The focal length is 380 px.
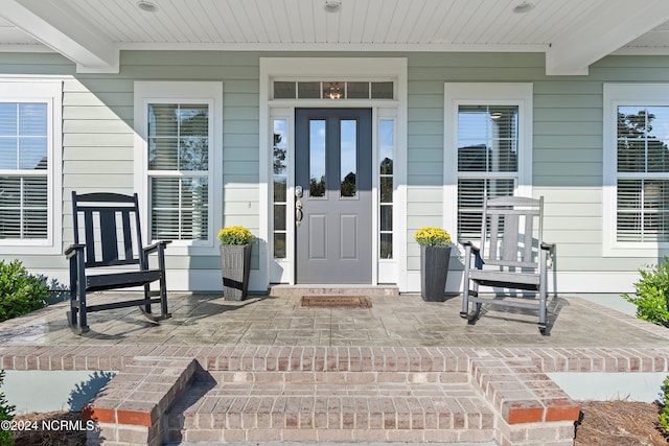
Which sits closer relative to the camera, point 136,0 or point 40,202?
point 136,0

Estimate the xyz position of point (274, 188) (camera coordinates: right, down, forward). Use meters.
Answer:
(-0.69, -0.40, 4.35)

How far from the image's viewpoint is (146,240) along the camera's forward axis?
13.9 ft

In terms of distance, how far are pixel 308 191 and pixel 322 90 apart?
3.80 feet

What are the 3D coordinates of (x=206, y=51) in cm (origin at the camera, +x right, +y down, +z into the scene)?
(-141, -189, 416)

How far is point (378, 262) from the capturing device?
4.34 metres

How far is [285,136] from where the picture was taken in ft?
14.2

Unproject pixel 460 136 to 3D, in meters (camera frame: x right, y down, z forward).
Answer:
(1.42, -0.98, 4.26)

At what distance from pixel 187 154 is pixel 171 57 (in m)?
1.06

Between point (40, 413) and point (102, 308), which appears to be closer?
point (40, 413)

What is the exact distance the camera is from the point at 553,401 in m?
1.93

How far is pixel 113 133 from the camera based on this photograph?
4.20m

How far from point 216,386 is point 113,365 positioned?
68 centimetres

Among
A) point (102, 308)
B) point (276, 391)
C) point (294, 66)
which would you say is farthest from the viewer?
point (294, 66)

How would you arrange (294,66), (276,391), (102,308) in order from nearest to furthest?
(276,391)
(102,308)
(294,66)

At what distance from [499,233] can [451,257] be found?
62 cm

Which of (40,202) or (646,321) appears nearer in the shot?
(646,321)

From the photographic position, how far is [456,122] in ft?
13.8

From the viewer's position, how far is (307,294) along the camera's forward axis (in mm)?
4156

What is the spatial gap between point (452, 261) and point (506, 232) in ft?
3.02

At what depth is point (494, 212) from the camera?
342 centimetres

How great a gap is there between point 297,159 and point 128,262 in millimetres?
2041

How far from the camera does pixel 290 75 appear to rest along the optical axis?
13.8ft
